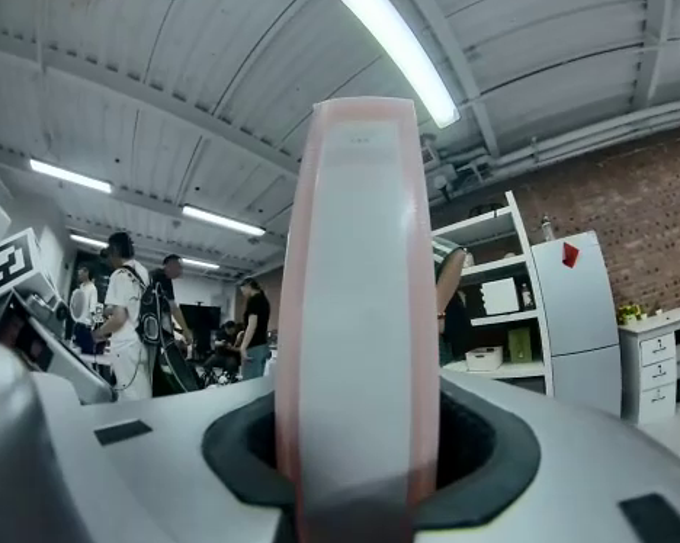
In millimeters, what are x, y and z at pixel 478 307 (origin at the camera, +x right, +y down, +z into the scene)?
(1505, 408, 2109)

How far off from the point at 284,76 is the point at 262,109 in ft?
1.409

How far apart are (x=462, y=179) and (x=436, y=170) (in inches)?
18.74

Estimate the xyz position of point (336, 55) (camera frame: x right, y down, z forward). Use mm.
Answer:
(-76, -1696, 1293)

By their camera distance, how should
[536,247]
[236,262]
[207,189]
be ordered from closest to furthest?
[536,247] < [207,189] < [236,262]

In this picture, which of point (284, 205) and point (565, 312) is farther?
point (284, 205)

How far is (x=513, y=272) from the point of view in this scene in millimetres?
1714

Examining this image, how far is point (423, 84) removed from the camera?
1160 mm

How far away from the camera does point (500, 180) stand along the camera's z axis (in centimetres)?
212.6

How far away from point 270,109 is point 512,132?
264.7 cm

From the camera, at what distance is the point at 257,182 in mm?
2880

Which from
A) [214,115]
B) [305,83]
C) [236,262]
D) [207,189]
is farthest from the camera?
[236,262]

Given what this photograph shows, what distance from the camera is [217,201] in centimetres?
325.5

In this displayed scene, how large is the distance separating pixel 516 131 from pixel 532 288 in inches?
72.27

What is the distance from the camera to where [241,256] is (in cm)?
580.8

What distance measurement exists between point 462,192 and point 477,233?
0.779 meters

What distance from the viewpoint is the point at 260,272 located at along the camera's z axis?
19.171 feet

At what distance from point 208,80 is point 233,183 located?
156.3cm

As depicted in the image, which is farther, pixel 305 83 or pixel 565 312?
pixel 305 83

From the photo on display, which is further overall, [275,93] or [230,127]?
[230,127]

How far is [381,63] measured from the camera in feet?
4.360

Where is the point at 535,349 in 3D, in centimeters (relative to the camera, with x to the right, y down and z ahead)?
(176.5, 75.0, 151.1)

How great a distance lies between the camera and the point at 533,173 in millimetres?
1838
